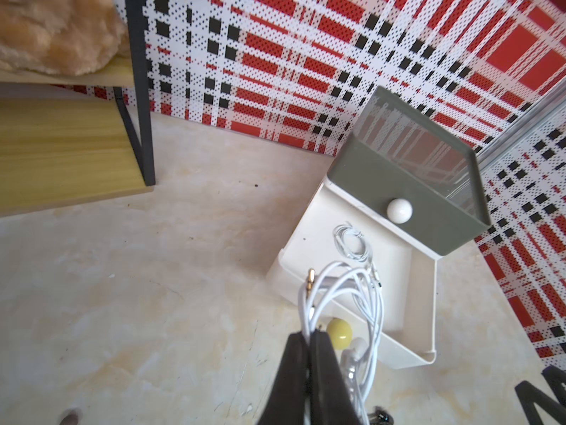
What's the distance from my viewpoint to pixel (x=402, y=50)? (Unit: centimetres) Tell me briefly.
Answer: Relative to the camera, pixel (x=402, y=50) sits at a depth of 44.8 centimetres.
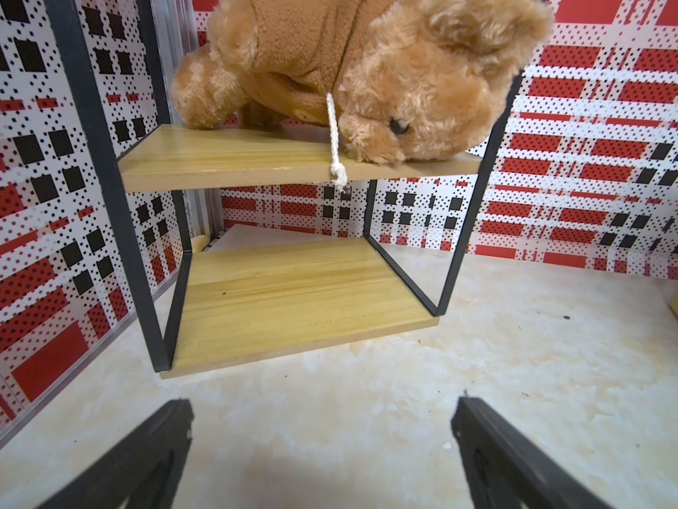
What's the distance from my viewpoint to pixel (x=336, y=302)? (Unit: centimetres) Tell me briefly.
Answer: Relative to the camera, pixel (x=336, y=302) sits at a depth of 34.0 centimetres.
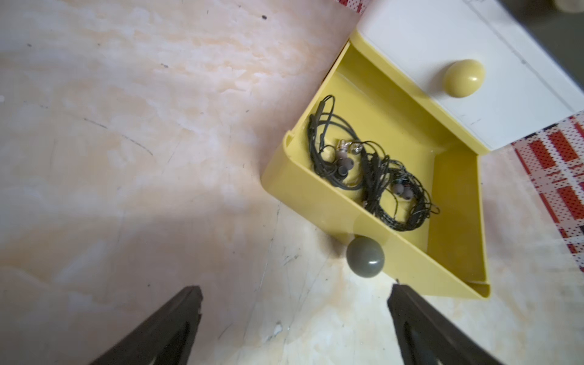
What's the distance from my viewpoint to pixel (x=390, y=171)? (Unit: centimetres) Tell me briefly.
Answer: Relative to the camera, pixel (x=390, y=171) sits at a depth of 24.3 centimetres.
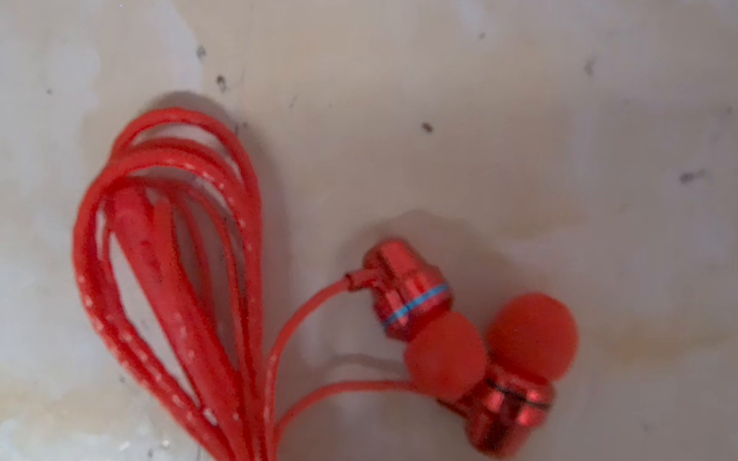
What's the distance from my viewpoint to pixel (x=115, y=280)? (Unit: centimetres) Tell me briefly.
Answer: Relative to the camera, pixel (x=115, y=280) sits at a depth of 9.5 centimetres.
